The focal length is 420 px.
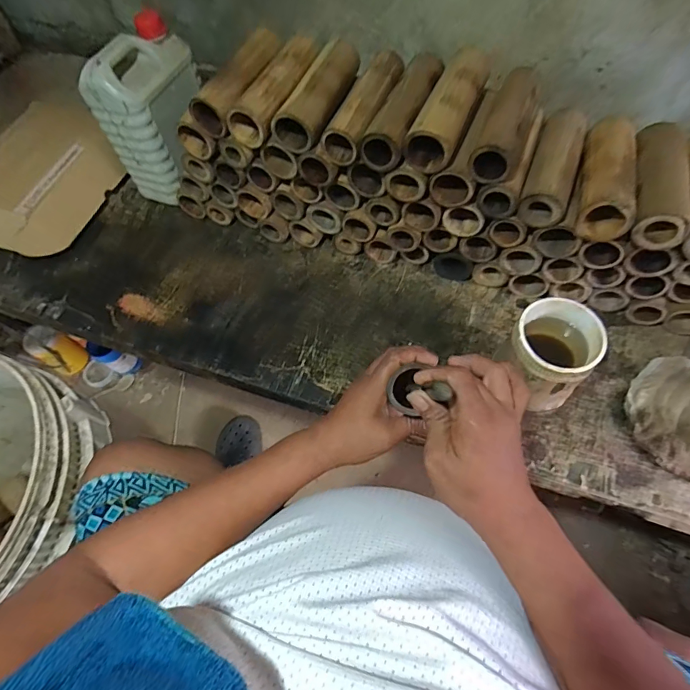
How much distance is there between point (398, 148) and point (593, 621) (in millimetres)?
480

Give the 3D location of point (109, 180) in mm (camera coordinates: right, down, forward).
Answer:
(-439, -307, 796)

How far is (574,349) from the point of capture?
1.696 feet

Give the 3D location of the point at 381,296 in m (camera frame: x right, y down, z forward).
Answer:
(0.057, -0.077, 0.664)

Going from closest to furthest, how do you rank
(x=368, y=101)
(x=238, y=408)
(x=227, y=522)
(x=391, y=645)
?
(x=391, y=645)
(x=227, y=522)
(x=368, y=101)
(x=238, y=408)

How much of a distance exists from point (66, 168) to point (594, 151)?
0.824m

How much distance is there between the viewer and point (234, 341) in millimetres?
637

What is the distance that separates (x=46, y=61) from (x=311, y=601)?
1.326 meters

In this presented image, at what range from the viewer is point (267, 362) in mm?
617

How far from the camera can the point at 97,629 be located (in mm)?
204

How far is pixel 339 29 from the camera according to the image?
32.64 inches

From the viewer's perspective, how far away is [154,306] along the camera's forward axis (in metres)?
0.684

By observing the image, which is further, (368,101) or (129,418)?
(129,418)

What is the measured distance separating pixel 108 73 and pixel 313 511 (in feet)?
2.161

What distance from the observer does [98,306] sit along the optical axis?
27.24 inches

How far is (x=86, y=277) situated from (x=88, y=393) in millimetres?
645

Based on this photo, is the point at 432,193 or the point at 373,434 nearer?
the point at 373,434

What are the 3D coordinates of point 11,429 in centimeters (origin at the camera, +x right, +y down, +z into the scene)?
(-66.2, 16.8, 84.6)

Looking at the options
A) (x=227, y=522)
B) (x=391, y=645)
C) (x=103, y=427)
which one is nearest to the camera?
(x=391, y=645)

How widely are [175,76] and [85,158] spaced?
23.7 centimetres

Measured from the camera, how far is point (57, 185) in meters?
0.728

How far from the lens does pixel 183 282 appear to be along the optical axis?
2.308 ft

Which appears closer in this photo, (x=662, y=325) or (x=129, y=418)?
(x=662, y=325)
